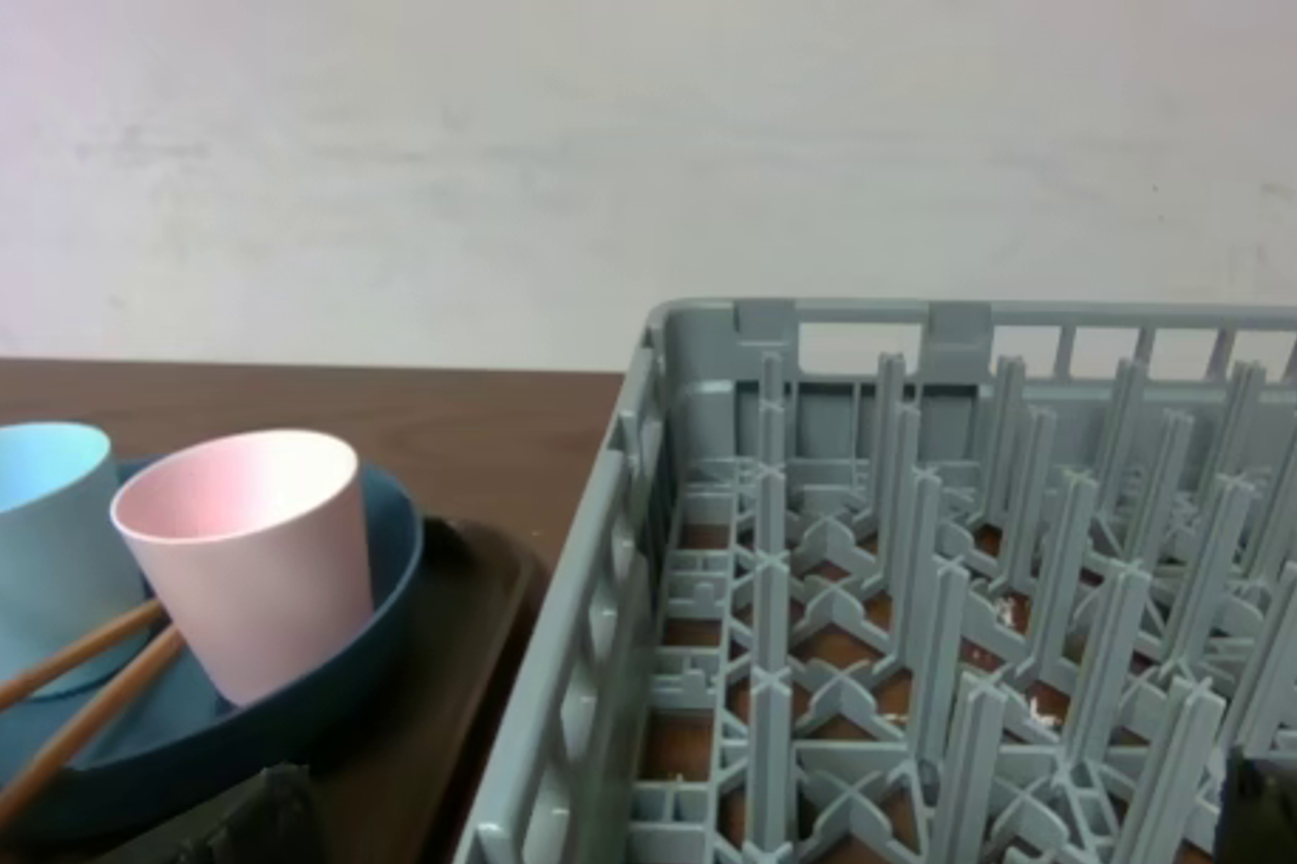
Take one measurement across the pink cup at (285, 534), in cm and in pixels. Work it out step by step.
Actual size ≈ 6.9 cm
Endpoints: (167, 606), (359, 490)
Apparent size = sqrt((359 - 167)^2 + (606 - 490)^2) = 224 px
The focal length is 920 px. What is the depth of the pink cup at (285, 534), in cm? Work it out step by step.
Depth = focal length * actual size / apparent size = 920 * 6.9 / 224 = 28.3 cm
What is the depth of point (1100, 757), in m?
0.301
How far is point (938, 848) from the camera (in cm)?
25.9
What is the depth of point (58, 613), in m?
0.320
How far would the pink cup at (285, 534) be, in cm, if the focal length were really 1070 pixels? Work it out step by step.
Depth = focal length * actual size / apparent size = 1070 * 6.9 / 224 = 33.0 cm
